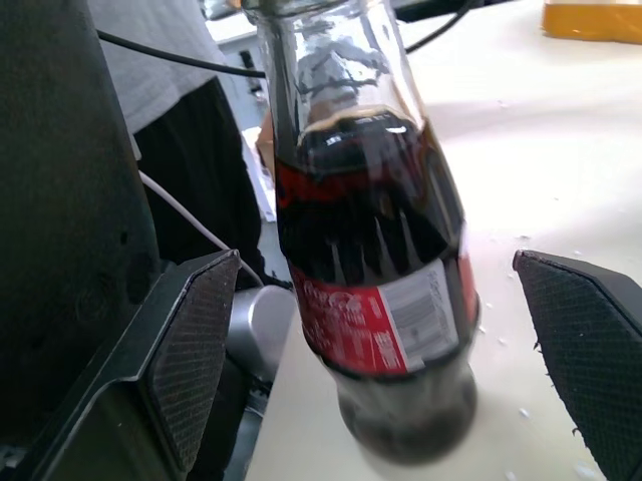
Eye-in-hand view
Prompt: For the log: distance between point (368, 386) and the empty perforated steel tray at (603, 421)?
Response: There isn't an empty perforated steel tray in this view.

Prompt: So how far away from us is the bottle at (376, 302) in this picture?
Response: Its depth is about 101 mm.

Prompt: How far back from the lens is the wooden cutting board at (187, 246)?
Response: I'd need a view that shows the wooden cutting board, and this one doesn't.

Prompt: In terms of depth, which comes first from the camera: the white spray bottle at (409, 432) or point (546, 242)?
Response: I can't tell, because I don't see any white spray bottle.

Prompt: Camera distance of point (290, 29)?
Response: Depth: 86 mm.

